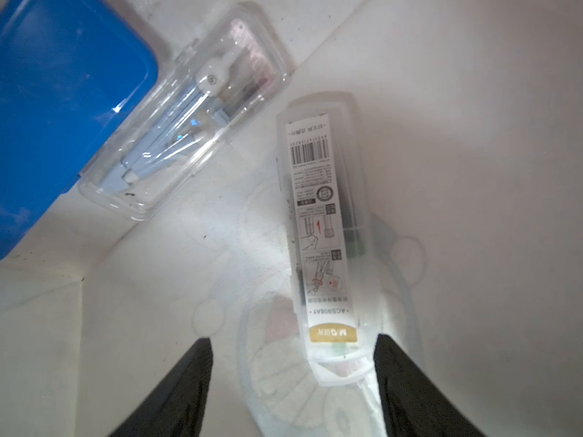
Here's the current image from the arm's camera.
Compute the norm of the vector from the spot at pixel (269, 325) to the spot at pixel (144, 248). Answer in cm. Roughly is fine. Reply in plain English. The spot at pixel (269, 325) and the spot at pixel (144, 248) are 10 cm apart.
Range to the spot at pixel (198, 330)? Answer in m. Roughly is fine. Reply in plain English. Looking through the camera, the spot at pixel (198, 330) is about 0.17 m away.
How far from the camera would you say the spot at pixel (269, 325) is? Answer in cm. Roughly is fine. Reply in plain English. Seen from the camera, the spot at pixel (269, 325) lies at a depth of 16 cm.
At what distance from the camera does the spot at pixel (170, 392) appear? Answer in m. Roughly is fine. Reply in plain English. Seen from the camera, the spot at pixel (170, 392) lies at a depth of 0.07 m.
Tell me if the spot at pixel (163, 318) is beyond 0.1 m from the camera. Yes.
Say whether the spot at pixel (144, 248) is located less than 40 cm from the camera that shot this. Yes.
